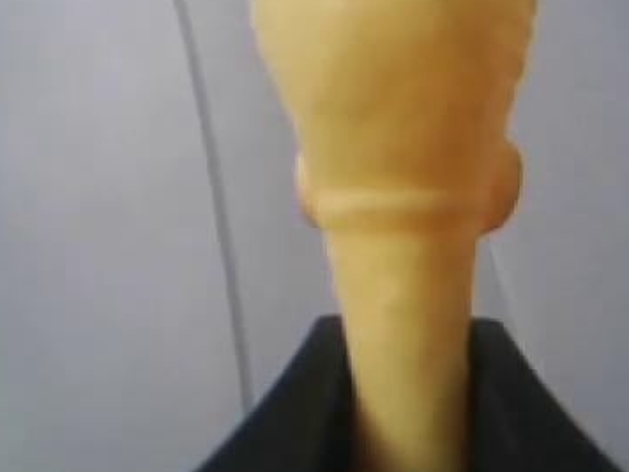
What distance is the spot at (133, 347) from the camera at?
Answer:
Its depth is about 347 mm.
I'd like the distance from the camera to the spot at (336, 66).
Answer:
91 mm or so.
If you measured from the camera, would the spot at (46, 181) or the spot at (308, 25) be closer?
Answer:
I'd say the spot at (308, 25).
